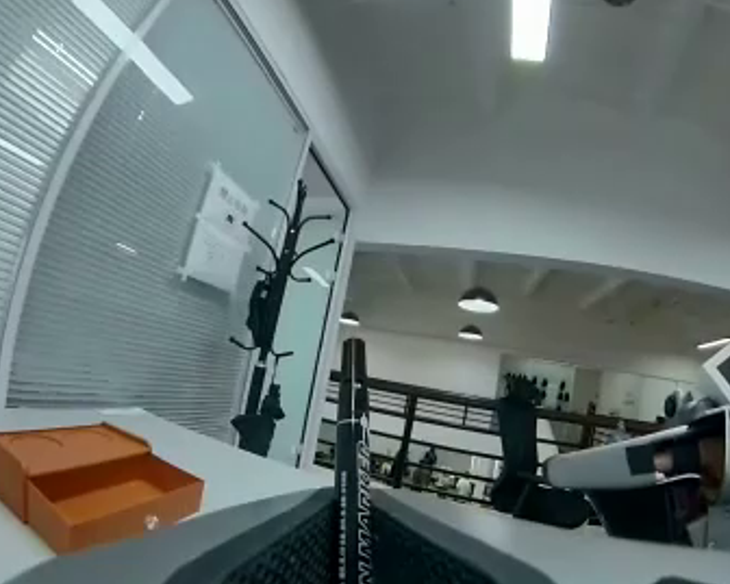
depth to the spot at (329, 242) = 1.34 m.
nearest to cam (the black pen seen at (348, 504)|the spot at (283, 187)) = The black pen seen at (348, 504).
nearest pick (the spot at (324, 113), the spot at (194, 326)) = The spot at (194, 326).
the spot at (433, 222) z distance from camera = 2.77 m.
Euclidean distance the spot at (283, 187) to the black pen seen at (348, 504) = 1.83 m.
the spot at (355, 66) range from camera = 2.47 m.
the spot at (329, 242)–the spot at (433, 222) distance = 1.65 m.
